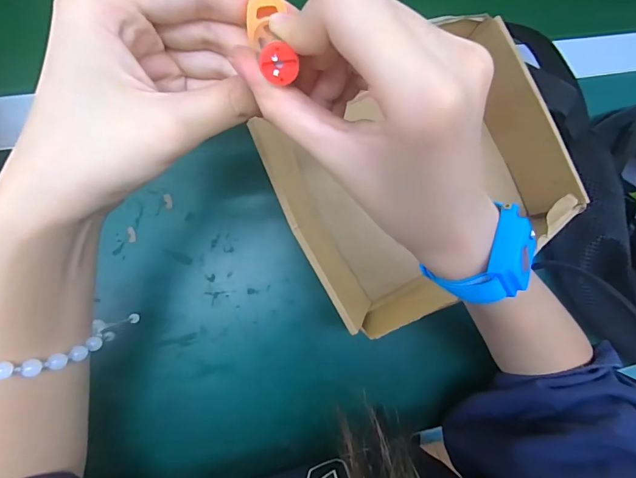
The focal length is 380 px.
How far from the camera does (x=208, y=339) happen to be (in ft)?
1.061

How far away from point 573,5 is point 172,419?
1451 millimetres

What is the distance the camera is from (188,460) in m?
0.325

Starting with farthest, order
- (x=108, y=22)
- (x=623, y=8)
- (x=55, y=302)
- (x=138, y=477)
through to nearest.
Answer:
(x=623, y=8) → (x=138, y=477) → (x=55, y=302) → (x=108, y=22)

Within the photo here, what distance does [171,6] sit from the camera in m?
0.155

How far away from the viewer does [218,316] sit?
32.7 cm

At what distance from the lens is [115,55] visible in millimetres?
152

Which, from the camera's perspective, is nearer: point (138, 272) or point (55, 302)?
point (55, 302)

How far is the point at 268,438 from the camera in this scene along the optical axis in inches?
13.23

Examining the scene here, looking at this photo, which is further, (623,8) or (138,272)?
(623,8)

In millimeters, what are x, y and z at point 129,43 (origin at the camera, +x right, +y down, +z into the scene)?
(-72, -75, 156)

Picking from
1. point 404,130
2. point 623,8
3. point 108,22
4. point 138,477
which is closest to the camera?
point 404,130

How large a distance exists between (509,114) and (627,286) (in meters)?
0.185

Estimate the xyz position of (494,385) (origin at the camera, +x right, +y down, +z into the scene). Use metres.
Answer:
(0.144, 0.120, 0.300)

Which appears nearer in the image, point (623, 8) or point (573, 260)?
point (573, 260)

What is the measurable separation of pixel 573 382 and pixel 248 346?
24.5 cm

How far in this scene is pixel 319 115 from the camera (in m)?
0.147

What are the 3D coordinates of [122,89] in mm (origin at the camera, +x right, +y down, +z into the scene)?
(-75, -58, 156)

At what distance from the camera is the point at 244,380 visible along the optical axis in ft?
1.081

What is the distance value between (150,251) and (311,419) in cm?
19.7

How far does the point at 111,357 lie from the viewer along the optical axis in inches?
12.17

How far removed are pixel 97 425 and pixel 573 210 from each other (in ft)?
1.319

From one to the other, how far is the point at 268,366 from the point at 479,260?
0.221 m
